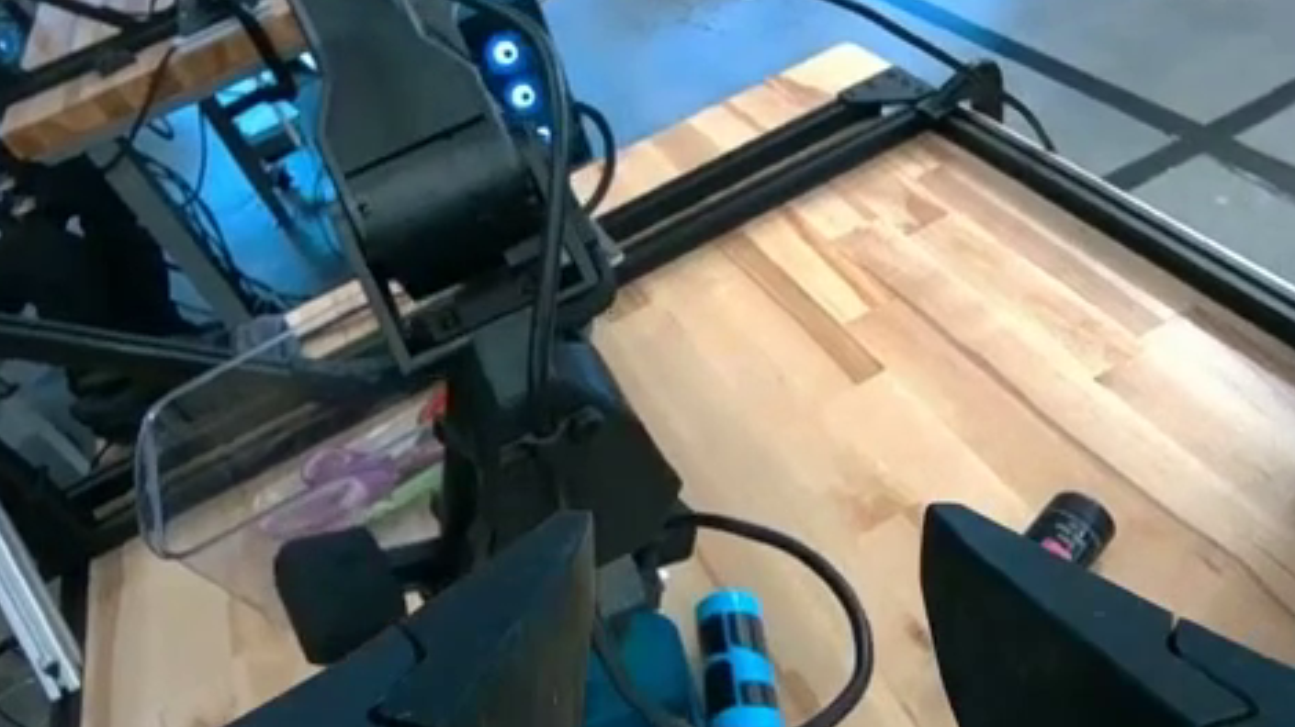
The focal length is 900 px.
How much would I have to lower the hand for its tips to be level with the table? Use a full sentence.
The tool tip's height over the table is 13.0 inches.
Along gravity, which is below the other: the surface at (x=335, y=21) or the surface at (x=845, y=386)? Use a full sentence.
The one that's lower is the surface at (x=845, y=386).
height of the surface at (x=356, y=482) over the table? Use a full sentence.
Measured up from the table, the surface at (x=356, y=482) is at 2.3 inches.
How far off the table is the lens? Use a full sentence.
The lens's height over the table is 16.7 inches.
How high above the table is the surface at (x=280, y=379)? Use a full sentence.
Relative to the table, the height of the surface at (x=280, y=379) is 2.6 inches.
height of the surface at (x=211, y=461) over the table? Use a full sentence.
Relative to the table, the height of the surface at (x=211, y=461) is 2.1 inches.
